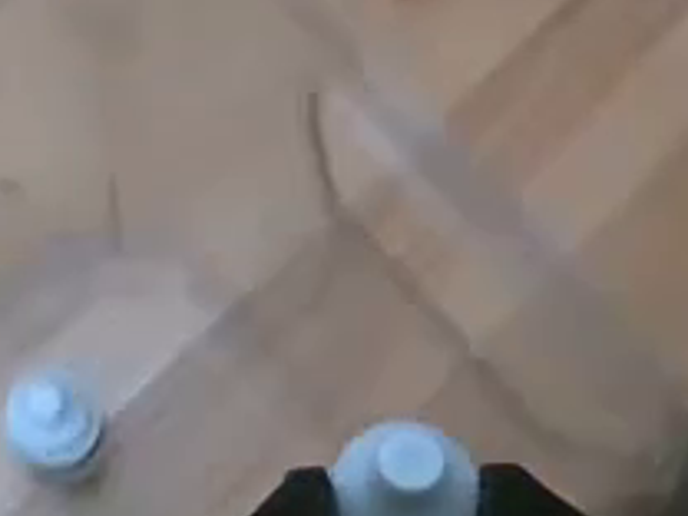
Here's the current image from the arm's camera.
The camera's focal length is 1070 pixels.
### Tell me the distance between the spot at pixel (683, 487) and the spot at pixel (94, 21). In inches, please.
7.1 inches

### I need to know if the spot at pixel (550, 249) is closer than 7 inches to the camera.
Nope

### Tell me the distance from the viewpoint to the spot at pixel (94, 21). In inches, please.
10.2 inches

